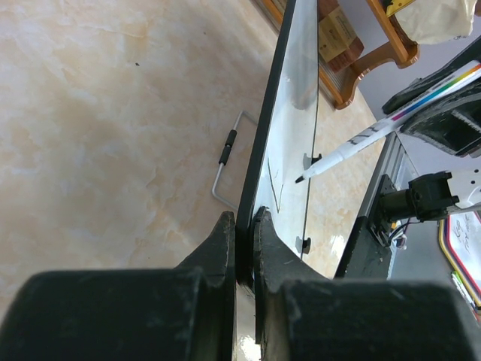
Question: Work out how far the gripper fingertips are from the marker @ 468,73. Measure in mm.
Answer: 157

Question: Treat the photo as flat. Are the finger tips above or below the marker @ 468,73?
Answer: below

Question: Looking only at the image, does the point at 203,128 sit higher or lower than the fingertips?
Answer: higher

